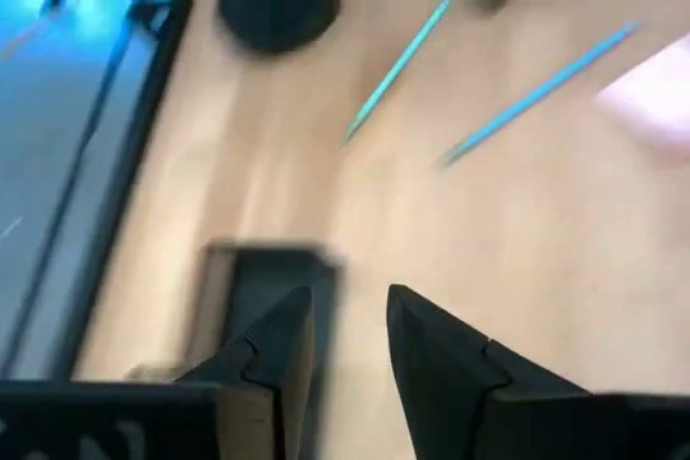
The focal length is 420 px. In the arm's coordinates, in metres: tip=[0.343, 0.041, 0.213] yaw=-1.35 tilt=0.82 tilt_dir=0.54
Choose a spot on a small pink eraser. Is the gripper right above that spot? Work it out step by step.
Small pink eraser: at (661, 96)
Going straight down, the gripper lands at: (421, 377)
Error right in the picture ≈ 0.197 m
Error up in the picture ≈ 0.191 m
Picture right, in the arm's axes = (cos(yaw), sin(yaw)) = (cos(-1.35), sin(-1.35)) = (0.219, -0.976)
Picture up, in the arm's axes = (-sin(yaw), cos(yaw)) = (0.976, 0.219)
Move = error right × picture right + error up × picture up = 0.197 × (0.219, -0.976) + 0.191 × (0.976, 0.219) = (0.230, -0.150) m
Target = tip + move = (0.343, 0.041) + (0.230, -0.150) = (0.573, -0.109) m
Distance to move = √(0.230² + (-0.150)²) = 0.275 m
Lined up (within 0.02 m)? 0.275 ≥ 0.02, so no
